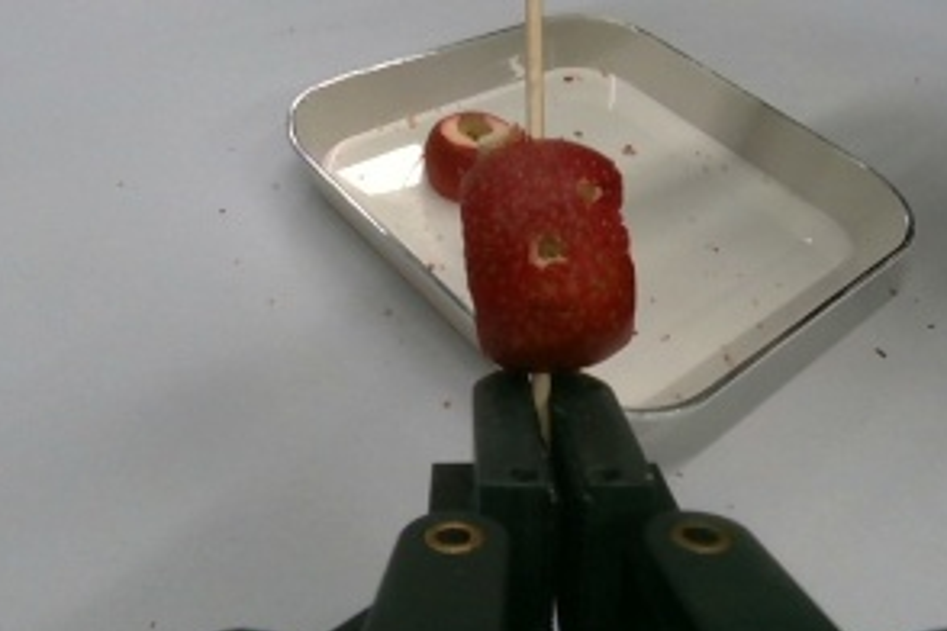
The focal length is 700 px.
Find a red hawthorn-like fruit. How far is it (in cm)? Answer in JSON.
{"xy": [545, 236], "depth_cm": 7.4}
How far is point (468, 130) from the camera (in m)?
0.212
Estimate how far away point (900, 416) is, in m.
0.184
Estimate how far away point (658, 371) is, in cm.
18.0
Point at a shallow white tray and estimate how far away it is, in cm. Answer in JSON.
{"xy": [768, 223], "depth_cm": 22.4}
